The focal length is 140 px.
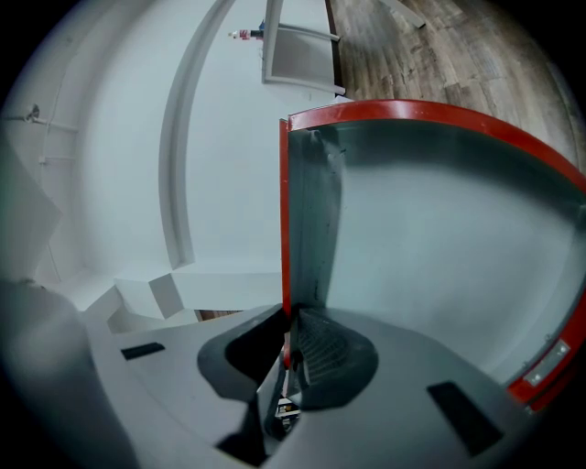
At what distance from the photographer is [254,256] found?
1179 mm

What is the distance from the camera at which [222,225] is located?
1054 mm

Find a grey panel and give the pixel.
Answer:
(439,239)

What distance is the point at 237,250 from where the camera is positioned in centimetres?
113.6

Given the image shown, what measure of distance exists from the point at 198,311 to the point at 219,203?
3.716 feet

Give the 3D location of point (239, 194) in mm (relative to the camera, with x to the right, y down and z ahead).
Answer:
(-407, -333, 1012)

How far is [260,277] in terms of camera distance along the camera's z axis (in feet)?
3.46

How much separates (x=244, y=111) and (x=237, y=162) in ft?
1.41

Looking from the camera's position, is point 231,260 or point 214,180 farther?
point 231,260

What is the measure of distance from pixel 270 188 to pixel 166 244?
94.7 cm

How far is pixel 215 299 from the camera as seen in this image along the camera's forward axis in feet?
3.42

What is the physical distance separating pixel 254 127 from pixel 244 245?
947mm

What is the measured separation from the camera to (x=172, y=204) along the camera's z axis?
914mm

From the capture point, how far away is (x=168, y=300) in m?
0.89

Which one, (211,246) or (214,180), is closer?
(214,180)

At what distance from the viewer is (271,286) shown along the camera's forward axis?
43.18 inches

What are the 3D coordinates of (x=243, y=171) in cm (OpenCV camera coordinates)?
(-37.2, -50.2, 96.6)
